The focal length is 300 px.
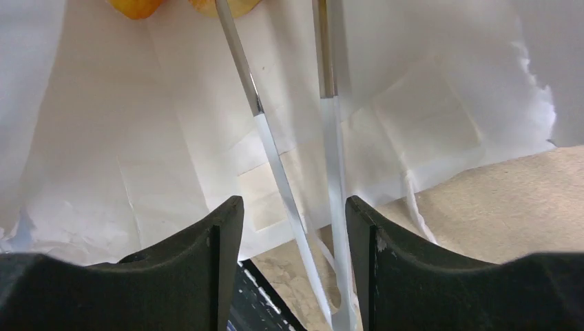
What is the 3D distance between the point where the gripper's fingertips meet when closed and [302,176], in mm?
48

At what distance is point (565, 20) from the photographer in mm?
118

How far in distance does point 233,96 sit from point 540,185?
0.611 ft

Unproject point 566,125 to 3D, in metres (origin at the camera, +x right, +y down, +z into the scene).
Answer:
(0.113, -0.019, 0.123)

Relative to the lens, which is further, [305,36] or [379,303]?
[305,36]

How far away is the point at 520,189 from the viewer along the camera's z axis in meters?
0.14

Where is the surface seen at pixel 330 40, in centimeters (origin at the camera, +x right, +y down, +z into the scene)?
(1.8, -7.3, 16.7)

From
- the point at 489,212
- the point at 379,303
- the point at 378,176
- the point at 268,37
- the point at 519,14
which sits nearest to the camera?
the point at 379,303

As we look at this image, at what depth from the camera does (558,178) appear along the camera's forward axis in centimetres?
12.8

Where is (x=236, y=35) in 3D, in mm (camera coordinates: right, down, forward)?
(-42, -92, 203)

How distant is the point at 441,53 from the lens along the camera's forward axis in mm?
141

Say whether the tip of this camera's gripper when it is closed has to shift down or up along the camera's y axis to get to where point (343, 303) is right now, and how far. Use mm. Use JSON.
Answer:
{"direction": "down", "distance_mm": 75}

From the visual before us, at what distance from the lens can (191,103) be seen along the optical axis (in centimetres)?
23.6

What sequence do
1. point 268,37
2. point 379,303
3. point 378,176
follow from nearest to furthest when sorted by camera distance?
point 379,303
point 378,176
point 268,37

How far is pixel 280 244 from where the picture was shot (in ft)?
0.72

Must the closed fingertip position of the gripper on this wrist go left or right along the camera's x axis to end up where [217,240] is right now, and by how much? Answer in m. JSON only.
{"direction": "left", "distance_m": 0.025}

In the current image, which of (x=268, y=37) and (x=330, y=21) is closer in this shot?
(x=330, y=21)

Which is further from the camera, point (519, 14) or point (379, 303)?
point (519, 14)

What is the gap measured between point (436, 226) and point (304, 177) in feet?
0.27

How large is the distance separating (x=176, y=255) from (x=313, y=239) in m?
0.14

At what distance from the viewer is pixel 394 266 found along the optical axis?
76 millimetres

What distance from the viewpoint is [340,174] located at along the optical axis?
180mm

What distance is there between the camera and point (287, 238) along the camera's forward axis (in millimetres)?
216

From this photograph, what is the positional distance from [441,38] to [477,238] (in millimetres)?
100

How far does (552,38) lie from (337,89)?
3.78 inches

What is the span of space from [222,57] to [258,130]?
0.195 feet

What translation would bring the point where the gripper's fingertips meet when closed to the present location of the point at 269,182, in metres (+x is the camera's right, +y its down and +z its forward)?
(-0.018, -0.007, 0.063)
